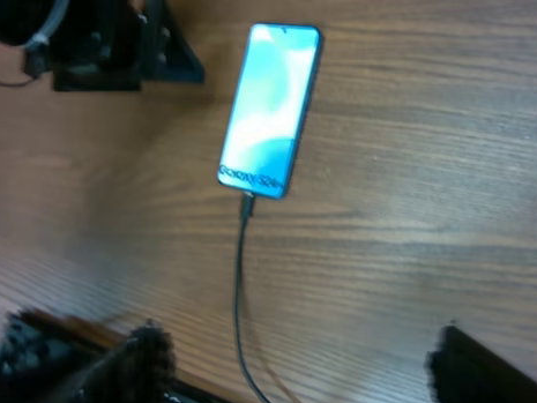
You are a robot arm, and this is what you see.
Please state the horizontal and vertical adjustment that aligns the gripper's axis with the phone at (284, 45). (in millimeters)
Correction is 24 mm to the left and 63 mm up.

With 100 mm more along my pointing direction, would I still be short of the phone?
yes

